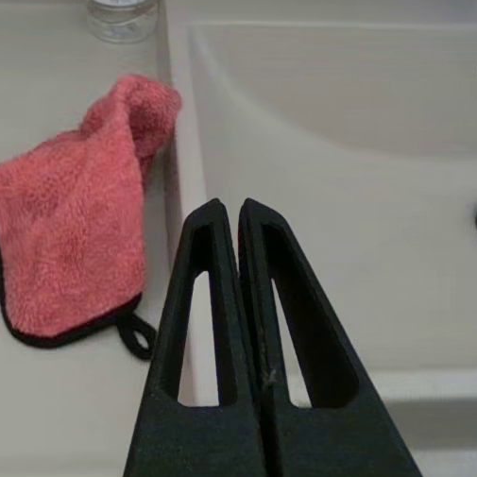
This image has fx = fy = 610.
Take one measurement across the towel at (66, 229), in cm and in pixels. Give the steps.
True span ≈ 14.4 cm
Opposite edges: (51, 347), (81, 121)
Span in the image = √((81 − 51)² + (347 − 121)²) = 228 px
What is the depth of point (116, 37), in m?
0.586
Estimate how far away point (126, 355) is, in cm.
36.2
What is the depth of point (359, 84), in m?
0.547
